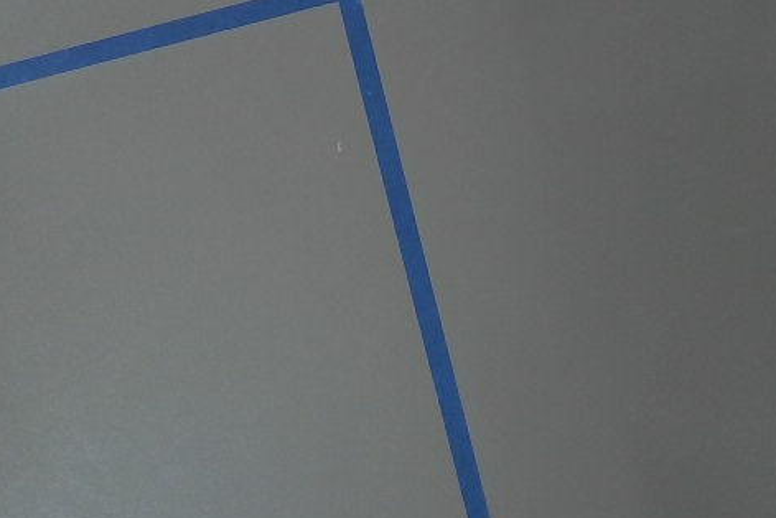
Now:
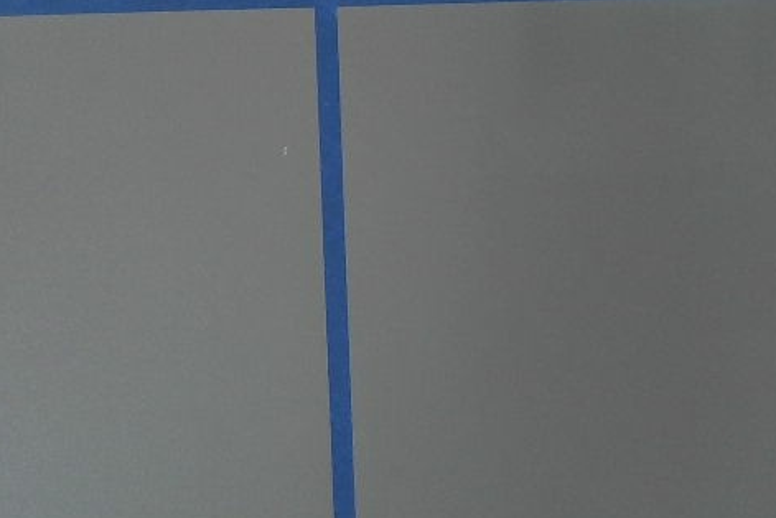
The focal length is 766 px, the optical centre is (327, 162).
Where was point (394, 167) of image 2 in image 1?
[450, 140]
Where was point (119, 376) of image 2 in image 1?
[227, 394]
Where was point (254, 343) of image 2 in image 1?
[348, 339]
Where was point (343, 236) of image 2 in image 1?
[413, 218]
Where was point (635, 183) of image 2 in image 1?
[700, 105]
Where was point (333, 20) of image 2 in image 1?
[359, 10]
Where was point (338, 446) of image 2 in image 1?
[451, 424]
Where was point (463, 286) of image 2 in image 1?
[544, 244]
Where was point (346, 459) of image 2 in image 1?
[462, 435]
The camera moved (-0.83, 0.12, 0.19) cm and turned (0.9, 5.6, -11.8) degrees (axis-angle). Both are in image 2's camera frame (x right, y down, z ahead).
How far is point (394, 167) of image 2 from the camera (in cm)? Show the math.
In image 1: (450, 140)
Lens distortion: small
Without the rotation = (450, 140) rotated by (-0.9, -5.6, 11.8) degrees = (375, 170)
Parallax in x = 375 - 394 = -19 px
Pixels from centre = 375 - 327 = 48 px
Depth = (focal length * move right - pixels from centre * move ahead) / parallax = (766 * (-0.83) - 48 * 0.19) / (-19) = (-635.78 - 9.12) / (-19) = -644.9 / (-19) = 33.9 cm
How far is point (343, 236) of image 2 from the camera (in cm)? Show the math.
In image 1: (413, 218)
Lens distortion: small
Without the rotation = (413, 218) rotated by (-0.9, -5.6, 11.8) degrees = (324, 238)
Parallax in x = 324 - 343 = -19 px
Pixels from centre = 324 - 327 = -3 px
Depth = (focal length * move right - pixels from centre * move ahead) / parallax = (766 * (-0.83) - (-3) * 0.19) / (-19) = (-635.78 - (-0.57)) / (-19) = -635.21 / (-19) = 33.4 cm
